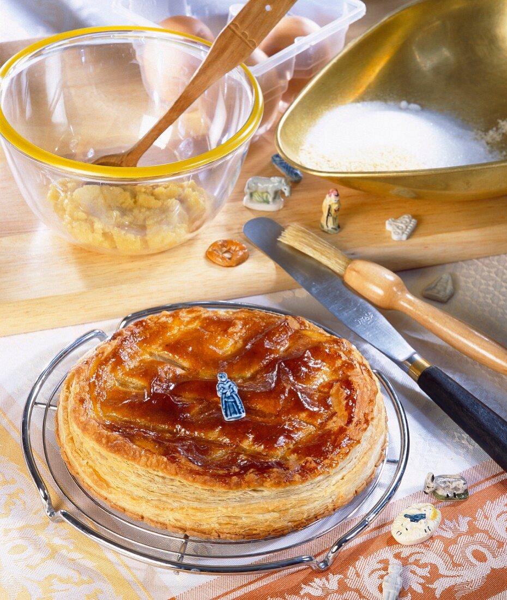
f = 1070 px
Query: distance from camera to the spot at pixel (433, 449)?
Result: Roughly 66.0 cm.
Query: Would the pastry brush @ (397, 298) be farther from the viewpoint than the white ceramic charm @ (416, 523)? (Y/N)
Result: Y
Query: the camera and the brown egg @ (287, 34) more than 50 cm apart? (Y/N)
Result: Y
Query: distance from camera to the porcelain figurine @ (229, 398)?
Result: It's about 60.8 cm away.
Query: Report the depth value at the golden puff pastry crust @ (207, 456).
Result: I'd say 58.6 cm.
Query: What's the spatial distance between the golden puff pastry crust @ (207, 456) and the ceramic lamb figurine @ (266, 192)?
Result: Straight line: 28.7 cm.
